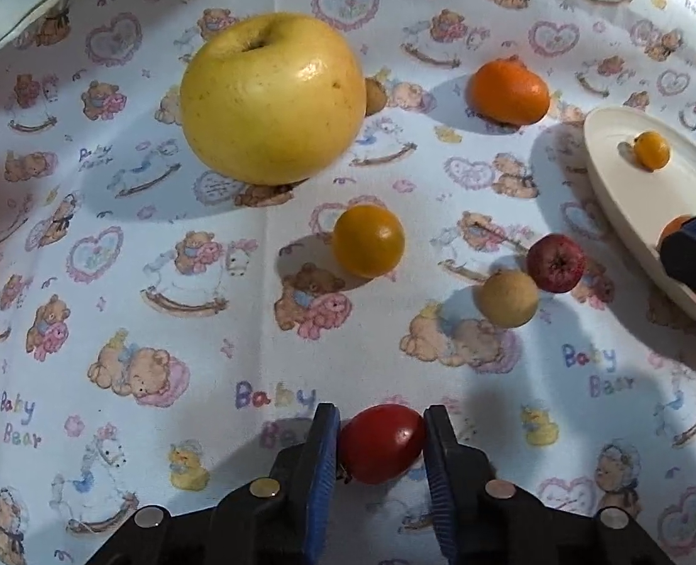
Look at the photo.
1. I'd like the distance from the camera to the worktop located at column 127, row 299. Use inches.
6.0
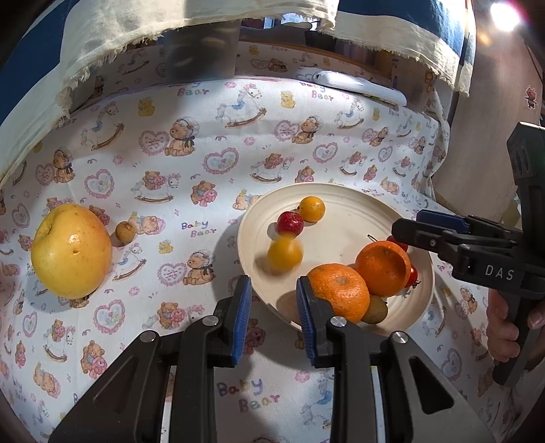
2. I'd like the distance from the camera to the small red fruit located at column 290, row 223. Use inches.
7.8
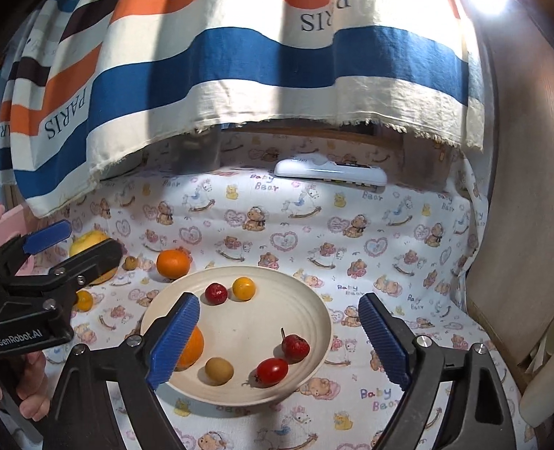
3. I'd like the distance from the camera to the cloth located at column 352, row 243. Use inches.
11.4
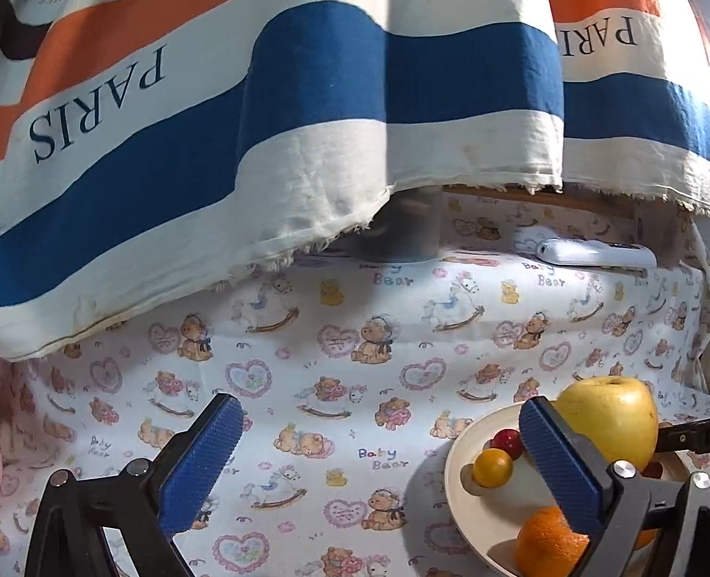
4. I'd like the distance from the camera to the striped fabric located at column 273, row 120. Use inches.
4.6
